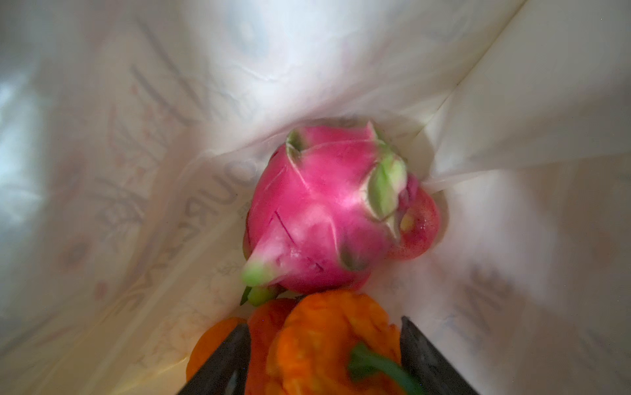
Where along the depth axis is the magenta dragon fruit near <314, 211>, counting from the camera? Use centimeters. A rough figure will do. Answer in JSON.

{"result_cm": 9}

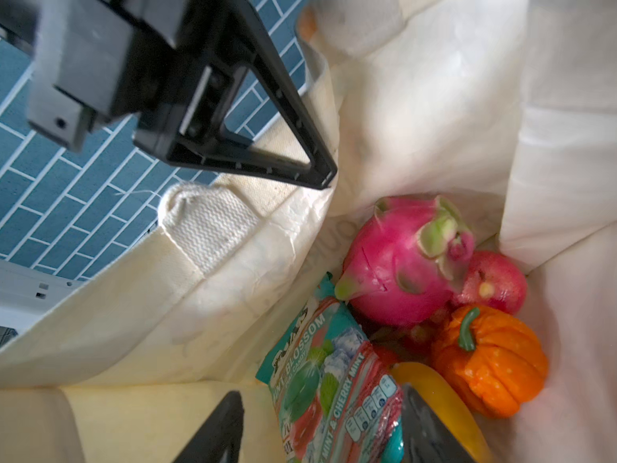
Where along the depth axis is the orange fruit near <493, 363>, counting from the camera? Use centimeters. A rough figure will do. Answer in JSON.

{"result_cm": 17}

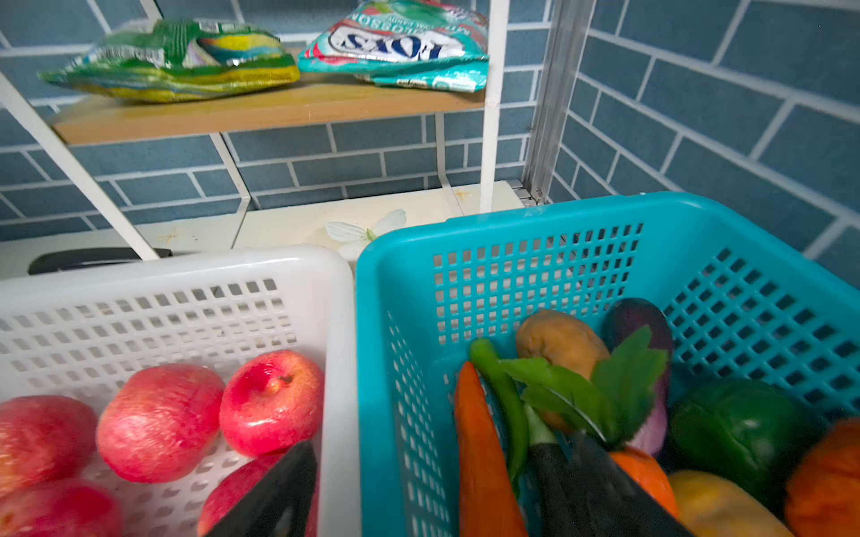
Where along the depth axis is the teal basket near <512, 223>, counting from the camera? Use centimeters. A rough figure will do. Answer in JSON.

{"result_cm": 21}

